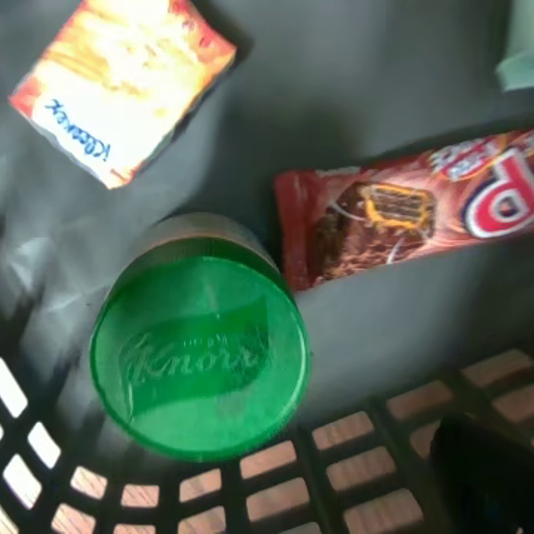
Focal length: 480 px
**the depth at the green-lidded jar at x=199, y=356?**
It's about 5.6 inches away.

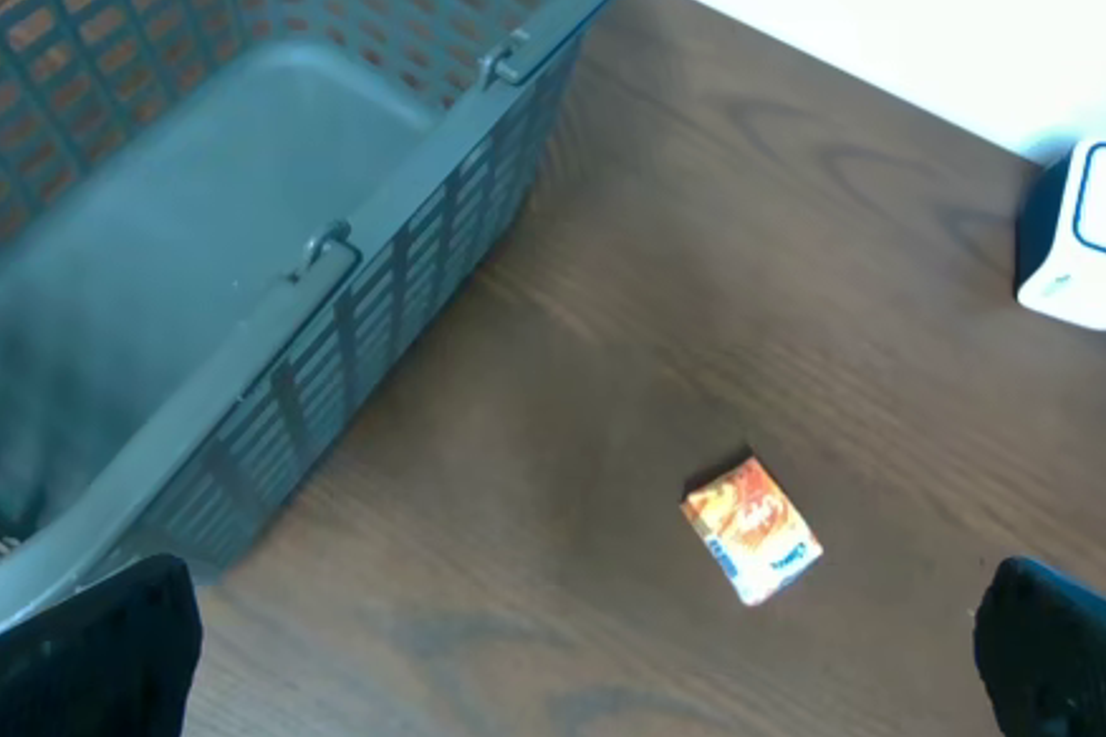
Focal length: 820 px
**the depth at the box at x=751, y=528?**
It's about 19.2 inches away.

